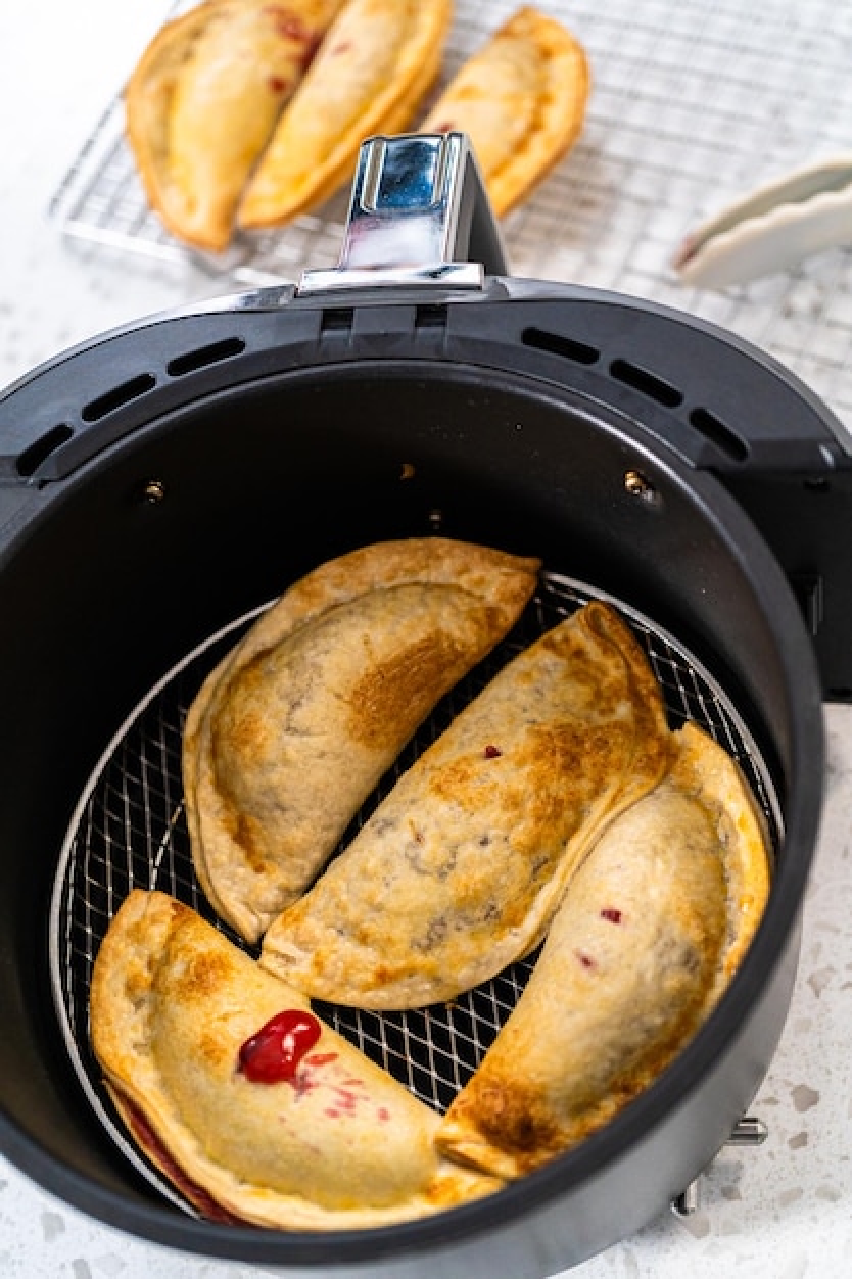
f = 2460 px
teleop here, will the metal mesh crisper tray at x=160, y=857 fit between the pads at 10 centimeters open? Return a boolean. False
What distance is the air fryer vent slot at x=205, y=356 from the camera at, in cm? 70.3 centimeters.
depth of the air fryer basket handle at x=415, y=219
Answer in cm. Maybe 72.3 centimeters.
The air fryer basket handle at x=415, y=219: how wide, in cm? That'd be about 5.2 centimeters.
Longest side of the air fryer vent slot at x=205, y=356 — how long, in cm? Roughly 2.4 centimeters.
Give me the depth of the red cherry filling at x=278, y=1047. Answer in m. Somewhere near 0.680 meters.
